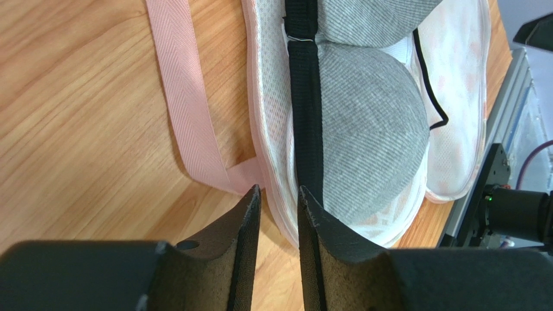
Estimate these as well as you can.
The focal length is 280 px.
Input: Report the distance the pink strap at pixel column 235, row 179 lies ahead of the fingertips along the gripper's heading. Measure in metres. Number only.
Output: 0.018
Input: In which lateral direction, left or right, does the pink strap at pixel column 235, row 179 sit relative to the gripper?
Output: left
